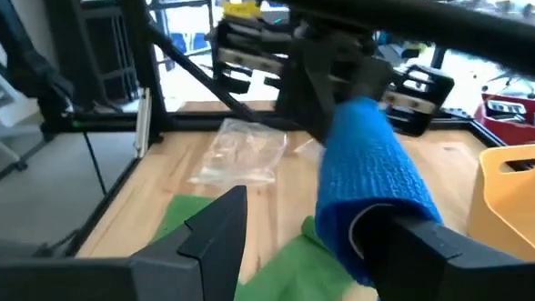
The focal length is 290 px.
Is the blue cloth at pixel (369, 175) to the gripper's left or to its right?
I'd say right.
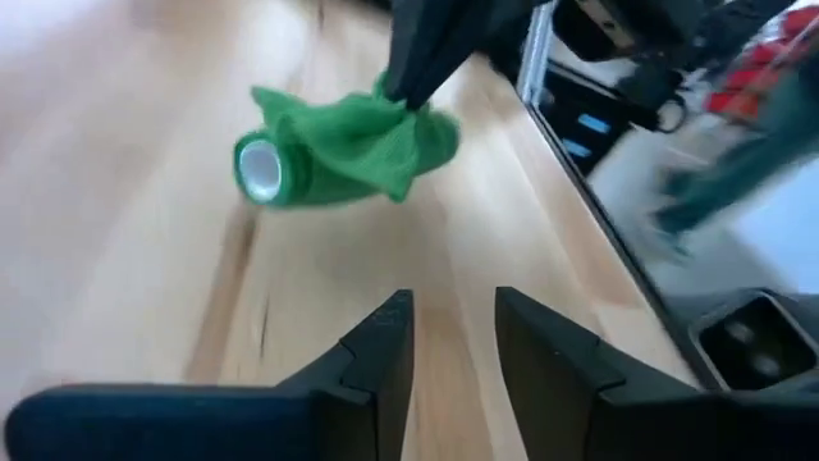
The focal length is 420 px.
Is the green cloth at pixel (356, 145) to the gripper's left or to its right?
I'd say left.
